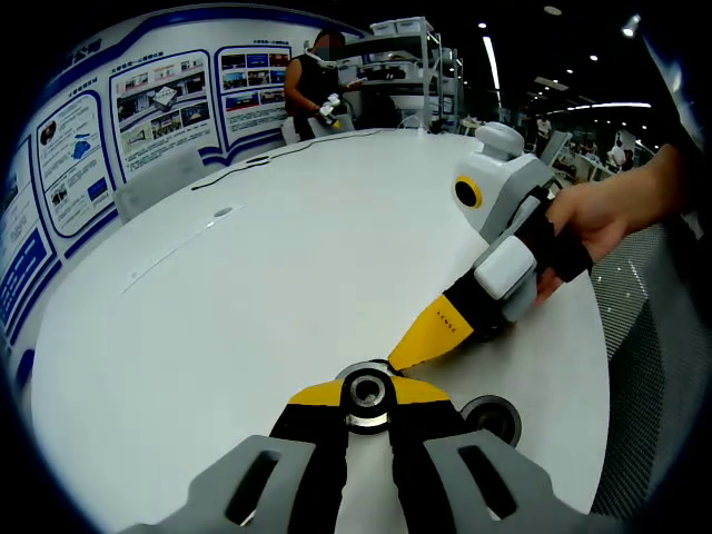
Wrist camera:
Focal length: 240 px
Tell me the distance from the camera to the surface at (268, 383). 5.6 in
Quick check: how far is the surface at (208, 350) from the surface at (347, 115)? 68.8 in
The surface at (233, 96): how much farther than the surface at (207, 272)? 49.2 in
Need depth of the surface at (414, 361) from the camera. 5.0 in
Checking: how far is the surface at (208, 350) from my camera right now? 6.3 in
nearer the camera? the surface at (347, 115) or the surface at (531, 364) The surface at (531, 364)
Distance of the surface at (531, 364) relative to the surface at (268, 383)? 7.6 in
